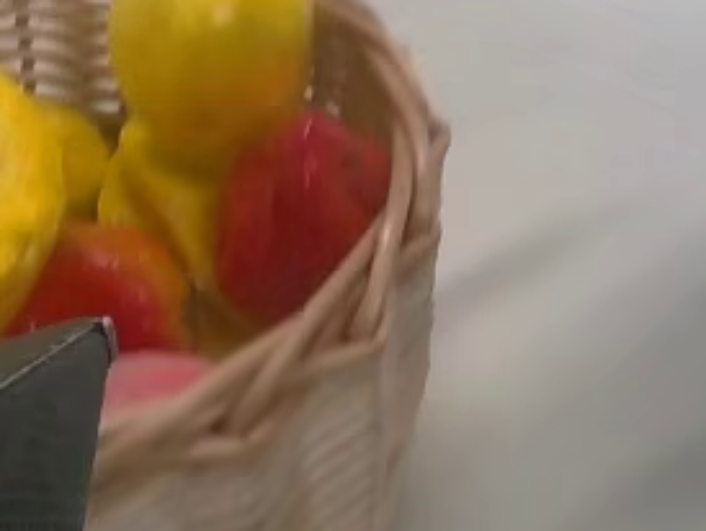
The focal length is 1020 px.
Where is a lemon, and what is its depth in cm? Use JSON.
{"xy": [209, 11], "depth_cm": 23.7}
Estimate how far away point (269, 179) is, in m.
0.247
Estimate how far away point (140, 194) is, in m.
0.271
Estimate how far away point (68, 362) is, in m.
0.089
